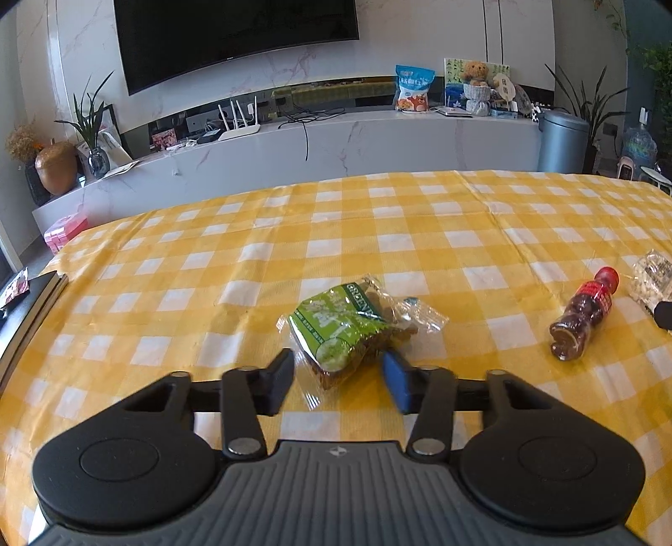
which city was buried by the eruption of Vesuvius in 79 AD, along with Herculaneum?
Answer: Pompeii was buried in that eruption.
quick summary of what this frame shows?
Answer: A black two-finger gripper faces a packaged item on a table with a checked cloth, with a few other items nearby and a marble-look TV wall behind.
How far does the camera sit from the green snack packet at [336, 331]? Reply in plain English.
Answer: Looks like 159 mm.
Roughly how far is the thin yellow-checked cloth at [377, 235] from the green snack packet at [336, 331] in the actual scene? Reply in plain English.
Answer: Somewhere around 141 mm.
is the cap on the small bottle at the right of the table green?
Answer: No, the cap on that small bottle is red.
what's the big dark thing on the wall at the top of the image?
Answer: It's a flat-screen TV.
